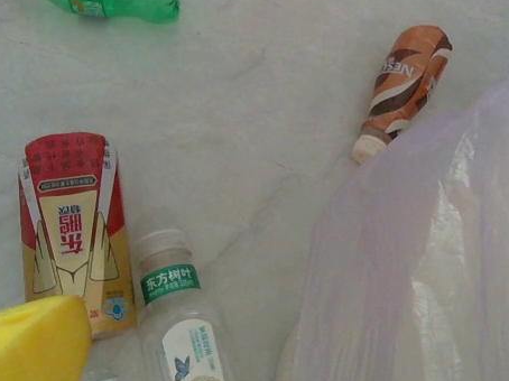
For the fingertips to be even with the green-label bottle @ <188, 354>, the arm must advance 12.0cm.
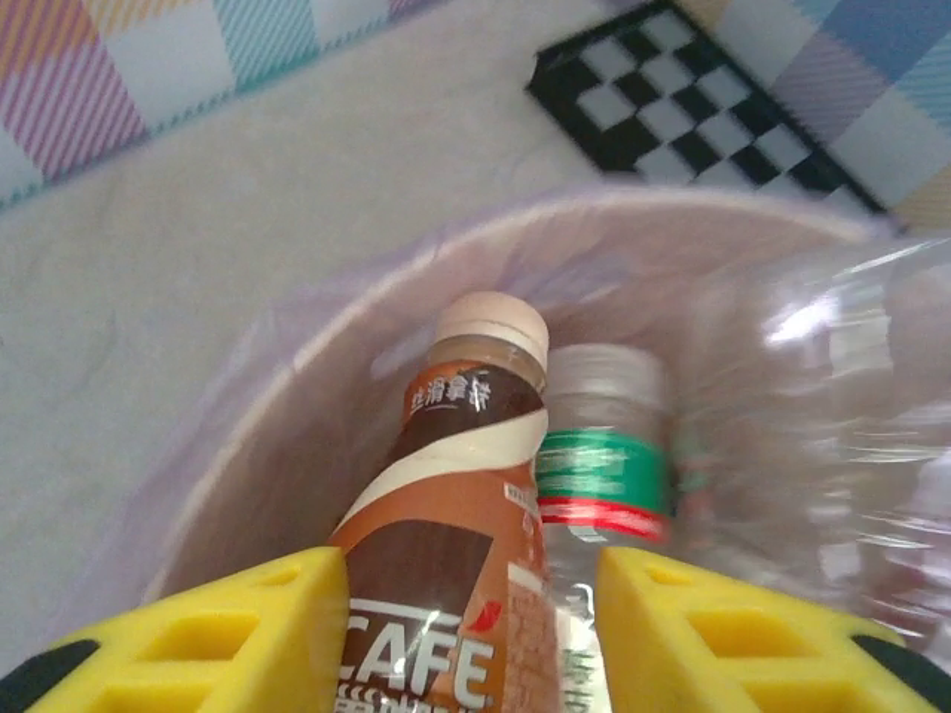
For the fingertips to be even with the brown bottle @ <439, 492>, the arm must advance 1.5cm.
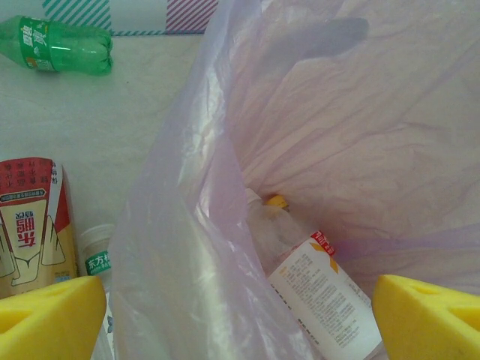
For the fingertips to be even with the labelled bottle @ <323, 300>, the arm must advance 11.2cm.
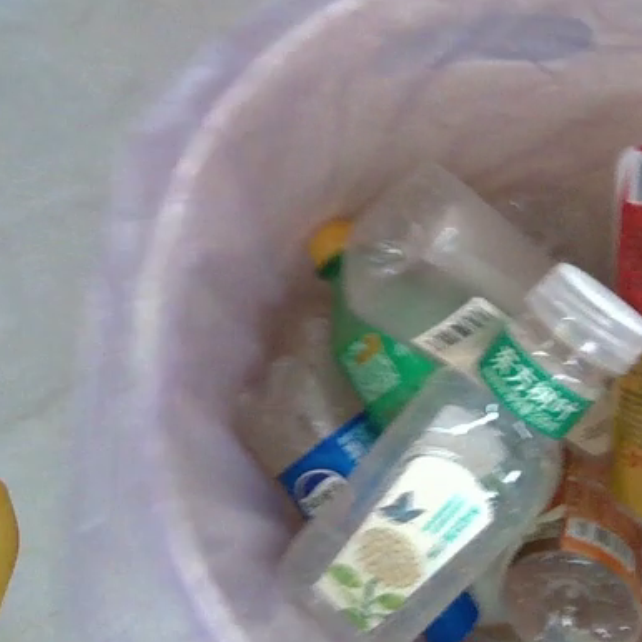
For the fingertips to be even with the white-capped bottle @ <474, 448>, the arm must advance 10.4cm.
